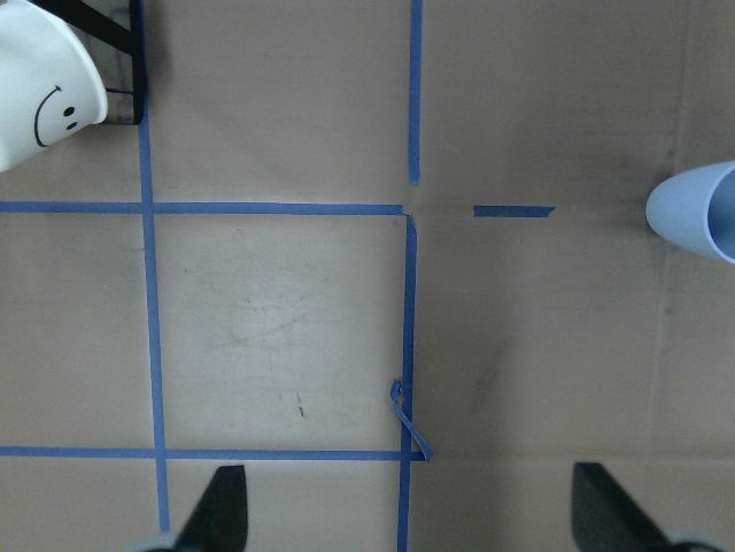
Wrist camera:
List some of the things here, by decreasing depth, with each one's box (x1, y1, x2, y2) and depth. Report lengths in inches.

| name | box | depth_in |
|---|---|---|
| black metal rack | [31, 0, 146, 125] | 17.6 |
| light blue cup | [647, 161, 735, 263] | 15.5 |
| white smiley face cup | [0, 0, 108, 171] | 13.7 |

